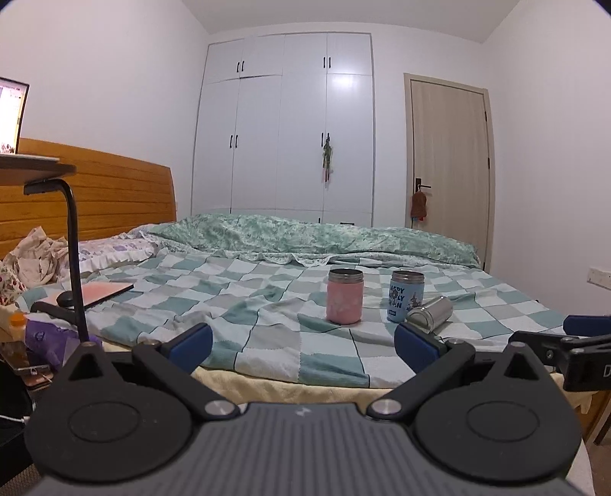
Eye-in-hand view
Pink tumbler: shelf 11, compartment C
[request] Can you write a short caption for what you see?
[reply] A bedroom with tumblers on a checkered bedspread, seen from behind a black gripper.
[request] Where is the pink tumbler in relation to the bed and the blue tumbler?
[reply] The pink tumbler is standing on the bed, to the left of the blue one.
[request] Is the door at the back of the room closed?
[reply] Yes, it's closed.
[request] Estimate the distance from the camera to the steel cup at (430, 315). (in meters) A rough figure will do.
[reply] 0.5
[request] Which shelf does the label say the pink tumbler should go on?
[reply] Shelf 11
